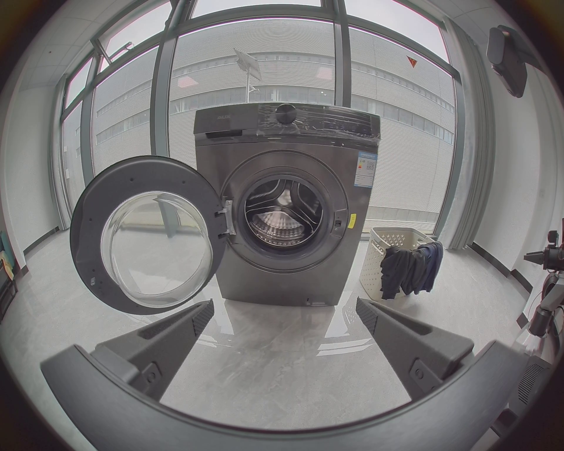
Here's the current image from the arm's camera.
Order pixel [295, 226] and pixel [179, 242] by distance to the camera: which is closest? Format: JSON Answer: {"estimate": "pixel [179, 242]"}
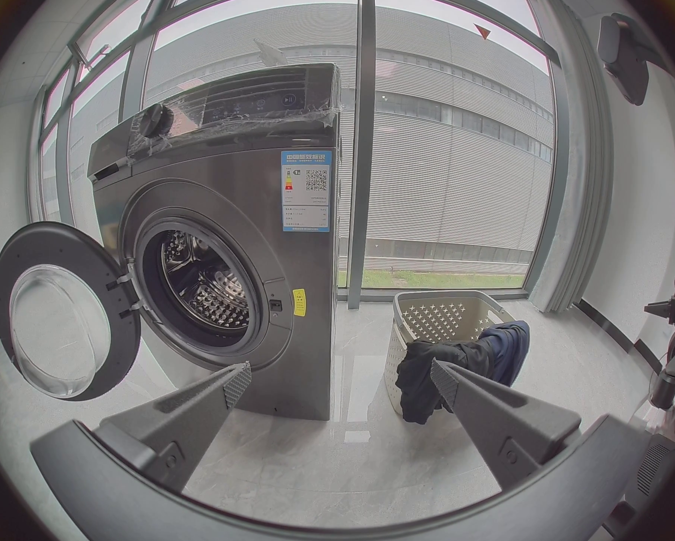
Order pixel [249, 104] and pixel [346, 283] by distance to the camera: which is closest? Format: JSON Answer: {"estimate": "pixel [249, 104]"}
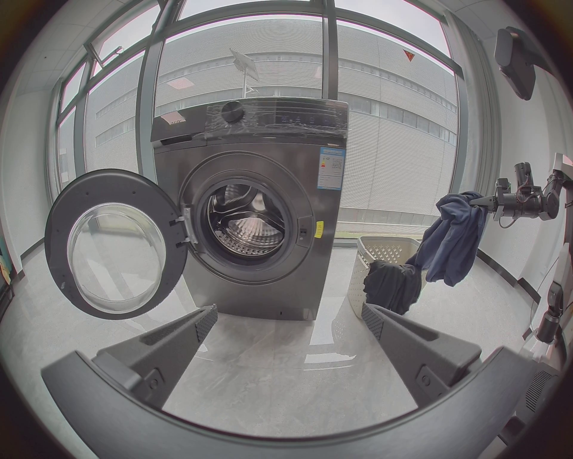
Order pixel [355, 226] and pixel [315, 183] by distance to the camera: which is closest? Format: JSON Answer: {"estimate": "pixel [315, 183]"}
